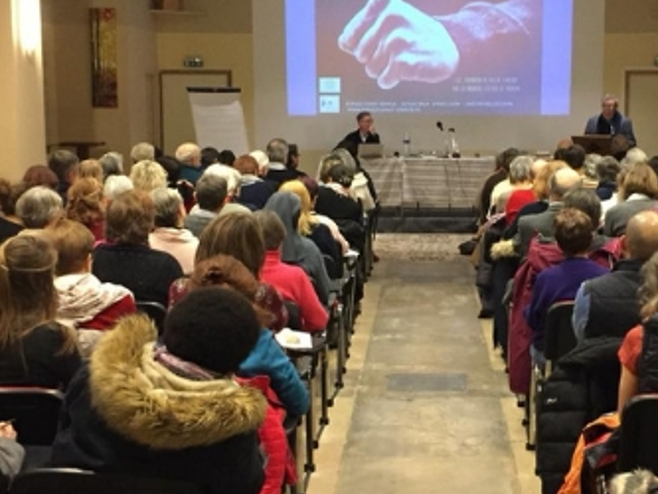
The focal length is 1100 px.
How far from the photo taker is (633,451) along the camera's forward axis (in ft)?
9.68

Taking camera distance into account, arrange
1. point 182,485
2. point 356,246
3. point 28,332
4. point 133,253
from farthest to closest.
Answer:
point 356,246
point 133,253
point 28,332
point 182,485

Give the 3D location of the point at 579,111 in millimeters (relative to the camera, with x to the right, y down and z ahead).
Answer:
(3517, -1897, 15274)

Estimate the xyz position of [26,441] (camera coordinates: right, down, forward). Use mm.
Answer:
(-831, 538, 3118)

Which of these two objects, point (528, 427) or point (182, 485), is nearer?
point (182, 485)

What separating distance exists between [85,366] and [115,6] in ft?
40.0

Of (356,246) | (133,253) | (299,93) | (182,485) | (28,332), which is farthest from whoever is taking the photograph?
(299,93)

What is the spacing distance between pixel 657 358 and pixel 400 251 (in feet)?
27.6

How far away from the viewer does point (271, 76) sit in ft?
51.6

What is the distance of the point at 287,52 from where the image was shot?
51.0ft

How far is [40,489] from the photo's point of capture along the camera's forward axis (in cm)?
254

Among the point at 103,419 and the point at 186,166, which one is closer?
the point at 103,419

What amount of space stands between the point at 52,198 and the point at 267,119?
10.8 metres

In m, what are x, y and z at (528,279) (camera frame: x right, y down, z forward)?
(0.95, 0.16, 5.20)

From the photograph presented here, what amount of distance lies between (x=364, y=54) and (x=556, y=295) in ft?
35.7

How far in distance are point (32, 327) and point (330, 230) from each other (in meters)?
3.60

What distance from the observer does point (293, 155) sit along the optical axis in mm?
9922

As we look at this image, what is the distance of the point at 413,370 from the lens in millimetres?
6804

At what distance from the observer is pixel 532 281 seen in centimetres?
511

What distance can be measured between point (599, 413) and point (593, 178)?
4847 millimetres

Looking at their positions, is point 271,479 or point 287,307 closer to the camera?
point 271,479

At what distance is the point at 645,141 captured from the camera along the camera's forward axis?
15.5m

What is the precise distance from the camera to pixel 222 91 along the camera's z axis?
14.9 m
